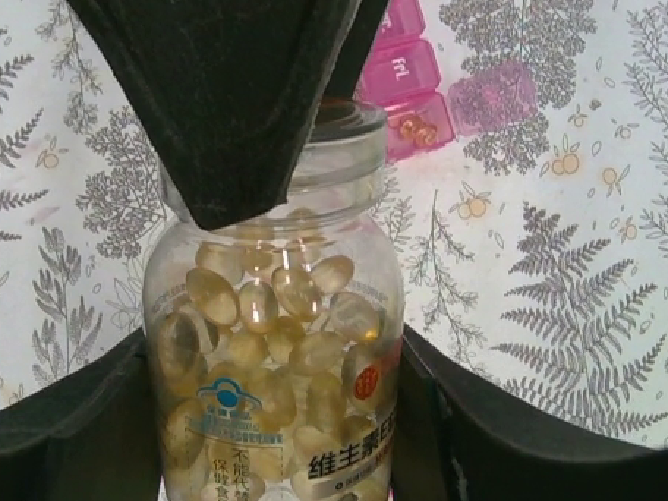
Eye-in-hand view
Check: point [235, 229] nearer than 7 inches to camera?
yes
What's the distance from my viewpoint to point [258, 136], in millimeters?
around 73 millimeters
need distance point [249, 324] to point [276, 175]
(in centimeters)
around 2.9 centimeters
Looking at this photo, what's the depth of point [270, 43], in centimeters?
around 6.7 centimeters
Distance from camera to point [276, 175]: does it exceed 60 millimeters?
yes
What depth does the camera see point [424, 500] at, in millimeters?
around 100 millimeters
